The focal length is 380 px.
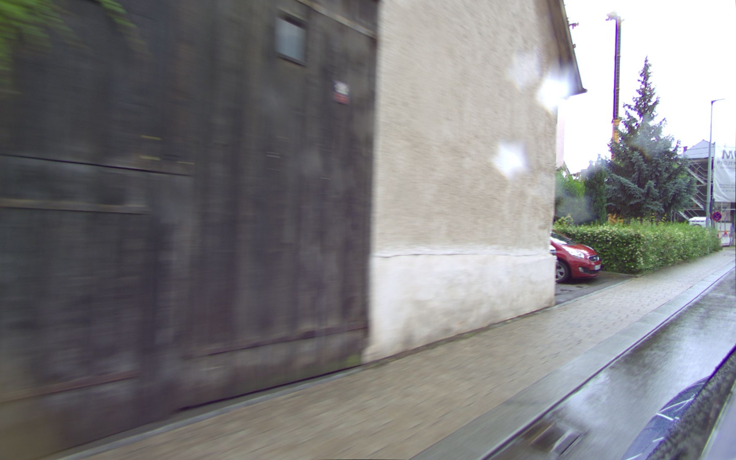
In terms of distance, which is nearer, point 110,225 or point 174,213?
point 110,225

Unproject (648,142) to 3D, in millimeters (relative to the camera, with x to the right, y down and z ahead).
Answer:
(17412, -4913, 23229)

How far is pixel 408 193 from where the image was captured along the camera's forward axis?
4445 millimetres

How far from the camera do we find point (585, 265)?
1030 centimetres

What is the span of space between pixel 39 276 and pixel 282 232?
1674mm

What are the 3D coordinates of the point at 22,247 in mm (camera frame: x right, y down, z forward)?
(-2019, 123, 2252)

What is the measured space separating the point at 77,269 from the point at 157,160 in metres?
0.85

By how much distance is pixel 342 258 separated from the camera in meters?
3.81

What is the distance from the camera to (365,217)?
3980 mm

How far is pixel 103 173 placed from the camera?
98.3 inches

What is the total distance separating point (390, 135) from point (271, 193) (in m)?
1.61

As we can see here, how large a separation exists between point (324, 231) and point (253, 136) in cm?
105

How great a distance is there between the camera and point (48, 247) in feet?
7.66

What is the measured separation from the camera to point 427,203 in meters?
4.67

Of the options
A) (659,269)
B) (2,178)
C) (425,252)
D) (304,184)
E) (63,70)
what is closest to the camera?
(2,178)

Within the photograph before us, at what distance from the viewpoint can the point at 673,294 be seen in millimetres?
8445

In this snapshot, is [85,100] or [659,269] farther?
[659,269]

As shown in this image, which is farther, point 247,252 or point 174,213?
point 247,252

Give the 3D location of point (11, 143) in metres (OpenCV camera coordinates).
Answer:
(-2.06, -0.47, 2.23)

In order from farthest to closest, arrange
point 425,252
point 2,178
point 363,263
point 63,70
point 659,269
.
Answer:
point 659,269 > point 425,252 > point 363,263 > point 63,70 > point 2,178

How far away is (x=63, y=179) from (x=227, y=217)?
1.07m

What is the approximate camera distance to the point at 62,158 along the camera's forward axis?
242 cm

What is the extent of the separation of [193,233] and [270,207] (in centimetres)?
67
